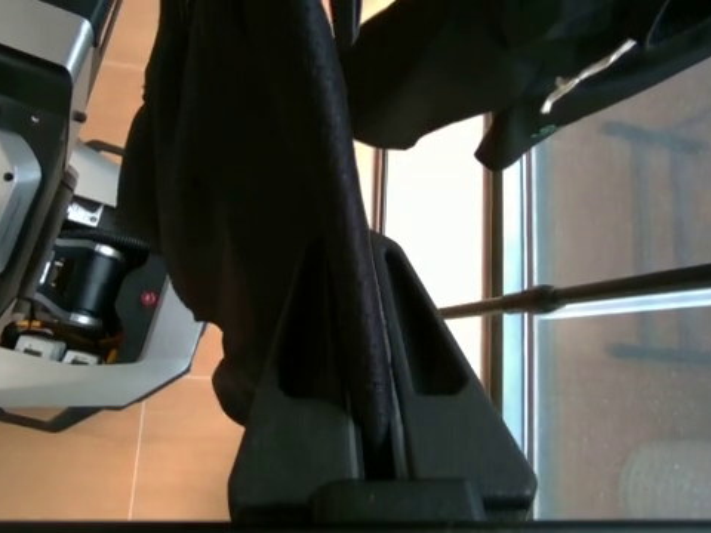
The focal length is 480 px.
Distance of the spot at [588, 354] from the lens, in feet? Return JSON.

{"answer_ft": 4.2}

The spot at [48, 407] — depth, in feet? Return JSON.

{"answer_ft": 3.0}

Find which of the spot at [454, 133] and the spot at [33, 128] lies farther from the camera. Return JSON.

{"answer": "spot at [454, 133]"}

What's the distance from my viewpoint to the spot at [513, 393], in feet? Return JSON.

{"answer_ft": 4.6}

Quick one: depth of the spot at [491, 262], in feet? Return JSON.

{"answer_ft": 4.8}

